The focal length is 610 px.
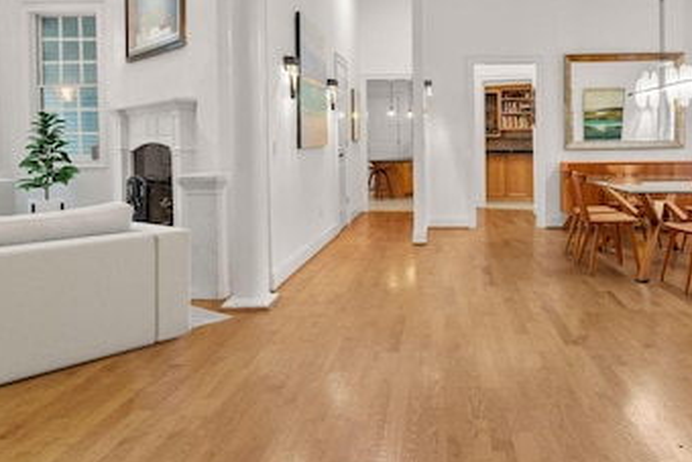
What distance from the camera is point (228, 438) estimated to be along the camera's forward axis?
2.64 m

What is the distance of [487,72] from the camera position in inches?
417

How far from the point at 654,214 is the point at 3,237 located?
4604mm

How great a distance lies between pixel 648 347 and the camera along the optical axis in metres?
3.36

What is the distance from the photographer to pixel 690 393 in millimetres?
2731

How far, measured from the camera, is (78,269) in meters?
3.47

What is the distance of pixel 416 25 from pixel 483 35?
1.63 m

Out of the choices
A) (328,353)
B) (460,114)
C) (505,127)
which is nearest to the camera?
(328,353)

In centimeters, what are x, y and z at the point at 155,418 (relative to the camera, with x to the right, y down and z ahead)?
(-78, 77, 287)

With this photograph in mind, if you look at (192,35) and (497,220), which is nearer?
(192,35)

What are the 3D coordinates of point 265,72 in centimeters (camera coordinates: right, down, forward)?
(-58, -120, 459)

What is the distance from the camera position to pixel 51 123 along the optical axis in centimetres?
768

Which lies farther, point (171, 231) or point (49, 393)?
point (171, 231)

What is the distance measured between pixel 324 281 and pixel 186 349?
1.72 m

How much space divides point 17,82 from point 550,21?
6.89 metres

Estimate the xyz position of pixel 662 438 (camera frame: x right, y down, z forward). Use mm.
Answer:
(1245, 808, 2355)

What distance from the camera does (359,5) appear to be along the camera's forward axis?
9.74m

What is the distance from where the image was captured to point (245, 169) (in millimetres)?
4471

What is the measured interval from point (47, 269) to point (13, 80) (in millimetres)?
5602

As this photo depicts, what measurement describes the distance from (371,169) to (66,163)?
6451 millimetres

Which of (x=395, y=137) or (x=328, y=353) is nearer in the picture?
(x=328, y=353)

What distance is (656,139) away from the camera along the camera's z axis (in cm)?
787

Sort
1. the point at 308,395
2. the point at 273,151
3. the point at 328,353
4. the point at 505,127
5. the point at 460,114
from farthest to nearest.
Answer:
1. the point at 505,127
2. the point at 460,114
3. the point at 273,151
4. the point at 328,353
5. the point at 308,395
